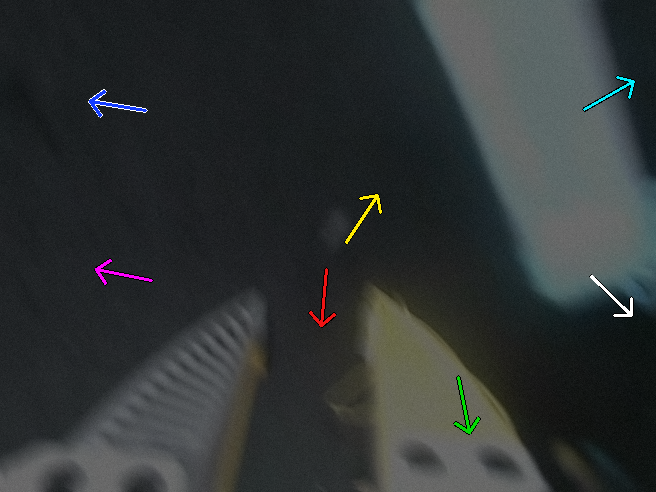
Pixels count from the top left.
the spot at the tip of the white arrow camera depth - 212 mm
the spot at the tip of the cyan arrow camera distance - 202 mm
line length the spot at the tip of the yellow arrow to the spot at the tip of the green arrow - 148 mm
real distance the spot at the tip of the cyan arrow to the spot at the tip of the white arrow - 103 mm
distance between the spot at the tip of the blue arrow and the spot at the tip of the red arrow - 154 mm
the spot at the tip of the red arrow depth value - 225 mm
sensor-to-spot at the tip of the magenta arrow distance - 232 mm
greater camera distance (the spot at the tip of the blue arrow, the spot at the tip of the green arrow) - the spot at the tip of the blue arrow
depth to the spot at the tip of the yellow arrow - 216 mm
